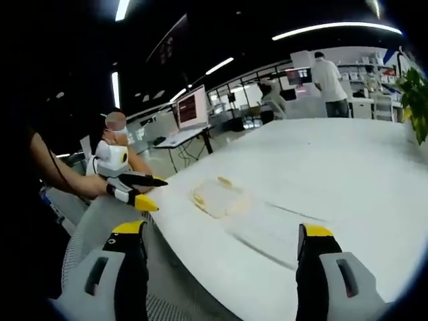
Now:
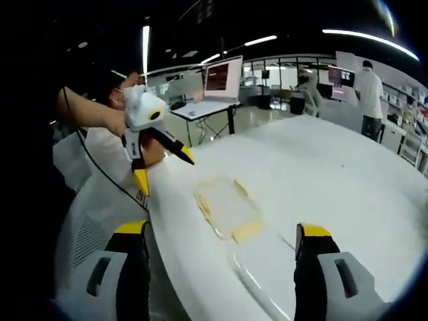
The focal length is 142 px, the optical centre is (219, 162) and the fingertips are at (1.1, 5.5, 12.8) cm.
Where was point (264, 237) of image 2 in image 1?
[252, 207]
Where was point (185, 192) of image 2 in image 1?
[180, 198]
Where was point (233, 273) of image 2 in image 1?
[231, 237]
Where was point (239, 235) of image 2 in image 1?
[230, 211]
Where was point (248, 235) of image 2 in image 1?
[238, 209]
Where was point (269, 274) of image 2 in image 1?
[264, 229]
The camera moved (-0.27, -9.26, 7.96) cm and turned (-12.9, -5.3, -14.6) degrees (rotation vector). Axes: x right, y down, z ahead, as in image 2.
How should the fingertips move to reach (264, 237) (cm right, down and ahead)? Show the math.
Match in image 1: (252, 207)
Lens distortion: too large to triangulate
Depth ~ 23.2 cm
Right of the camera ~ 8.5 cm
Down from the camera ~ 14.2 cm
From the fingertips = (right, down, depth) - fingertips = (8.5, 14.2, 23.2) - (1.1, 5.5, 12.8) = (7.4, 8.7, 10.4) cm
Between the fingers? no
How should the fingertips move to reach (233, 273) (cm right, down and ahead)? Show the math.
Match in image 1: (231, 237)
Lens distortion: too large to triangulate
Depth ~ 18.1 cm
Right of the camera ~ 2.3 cm
Down from the camera ~ 18.3 cm
From the fingertips = (right, down, depth) - fingertips = (2.3, 18.3, 18.1) - (1.1, 5.5, 12.8) = (1.2, 12.8, 5.3) cm
Between the fingers? no
